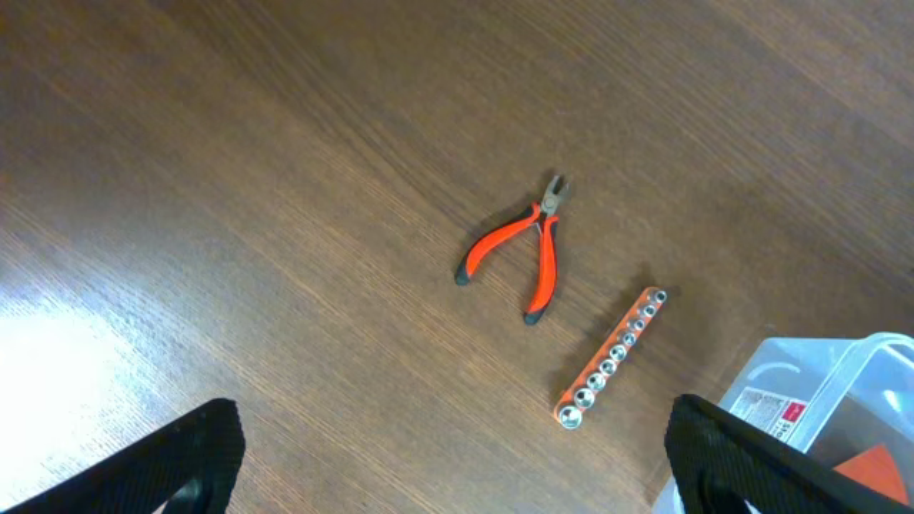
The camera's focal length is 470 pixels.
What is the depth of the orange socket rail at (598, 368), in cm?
34.0
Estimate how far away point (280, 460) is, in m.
0.332
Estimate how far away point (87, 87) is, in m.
0.351
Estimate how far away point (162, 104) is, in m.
0.351
